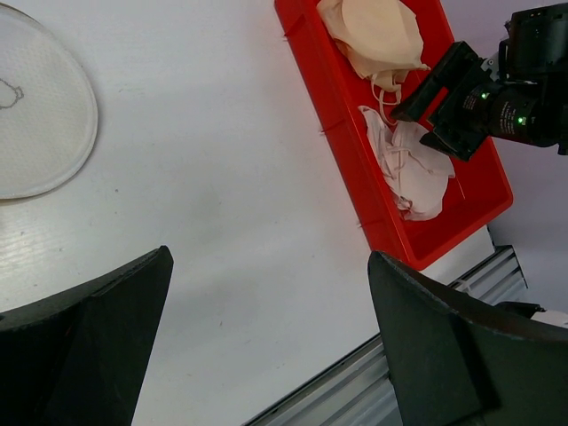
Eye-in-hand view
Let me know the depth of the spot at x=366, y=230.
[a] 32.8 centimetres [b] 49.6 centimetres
b
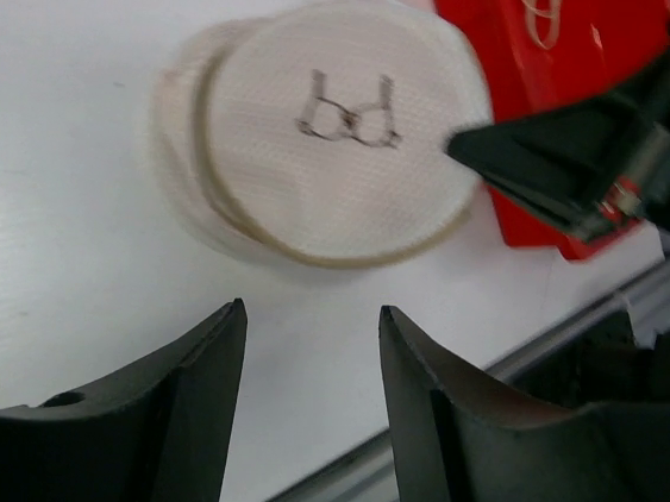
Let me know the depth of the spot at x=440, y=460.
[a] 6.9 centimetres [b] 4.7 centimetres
a
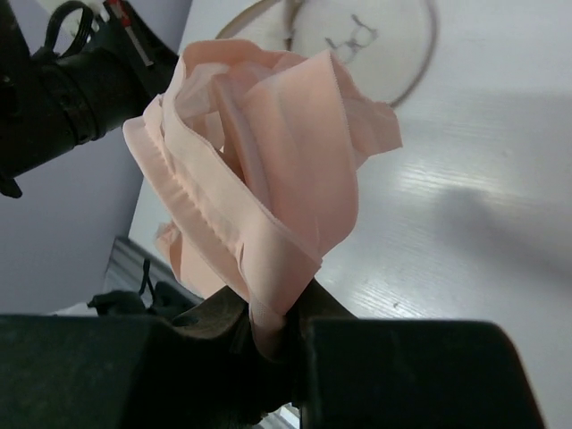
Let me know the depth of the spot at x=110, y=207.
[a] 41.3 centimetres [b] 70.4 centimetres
b
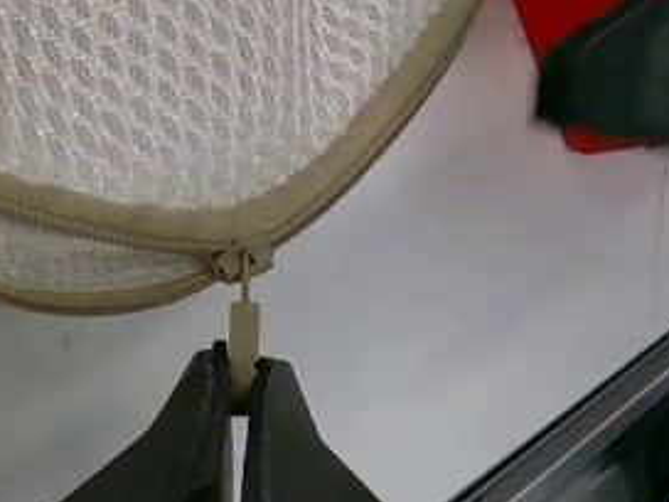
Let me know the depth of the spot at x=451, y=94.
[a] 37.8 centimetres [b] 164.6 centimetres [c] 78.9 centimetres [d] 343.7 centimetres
a
